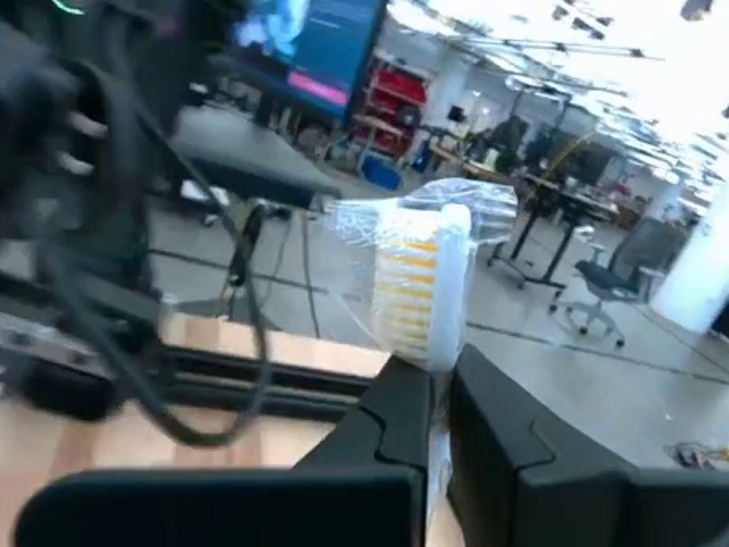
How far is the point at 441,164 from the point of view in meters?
5.721

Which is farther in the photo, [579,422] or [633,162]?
[633,162]

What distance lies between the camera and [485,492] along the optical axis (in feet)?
0.228

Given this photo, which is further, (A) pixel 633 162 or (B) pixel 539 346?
(A) pixel 633 162

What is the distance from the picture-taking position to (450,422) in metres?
0.089

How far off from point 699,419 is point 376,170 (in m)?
4.212

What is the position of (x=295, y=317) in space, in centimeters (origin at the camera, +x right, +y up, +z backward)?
(-35.4, -23.1, -269.1)

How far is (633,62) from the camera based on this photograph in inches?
191.48

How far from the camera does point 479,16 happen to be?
5.268 metres

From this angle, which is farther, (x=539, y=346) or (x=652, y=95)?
(x=652, y=95)

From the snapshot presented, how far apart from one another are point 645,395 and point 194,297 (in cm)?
301.3

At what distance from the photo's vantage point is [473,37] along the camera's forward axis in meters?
5.331

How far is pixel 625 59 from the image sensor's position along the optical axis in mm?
4879

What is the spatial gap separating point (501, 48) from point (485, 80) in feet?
1.129

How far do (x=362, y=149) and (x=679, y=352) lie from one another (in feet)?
13.294

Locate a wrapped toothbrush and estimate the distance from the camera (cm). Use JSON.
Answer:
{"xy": [422, 283], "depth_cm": 9.3}

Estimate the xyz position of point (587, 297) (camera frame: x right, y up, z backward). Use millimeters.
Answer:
(2150, -230, -4855)

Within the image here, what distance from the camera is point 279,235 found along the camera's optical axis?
144.89 inches
